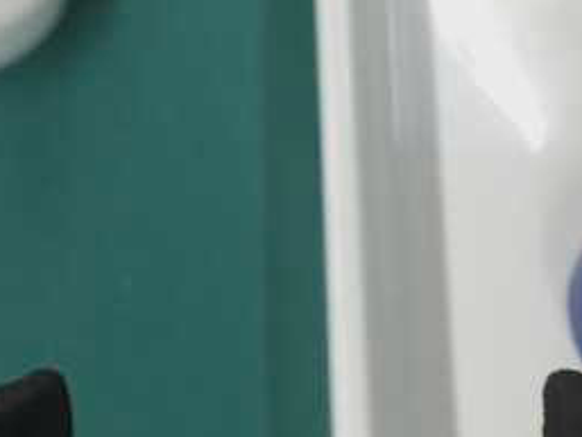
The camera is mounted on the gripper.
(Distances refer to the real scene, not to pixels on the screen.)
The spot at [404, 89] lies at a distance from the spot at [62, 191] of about 11 cm.
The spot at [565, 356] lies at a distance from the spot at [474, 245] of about 4 cm.
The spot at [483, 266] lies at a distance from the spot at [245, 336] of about 7 cm.
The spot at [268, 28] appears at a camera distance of 45 cm.
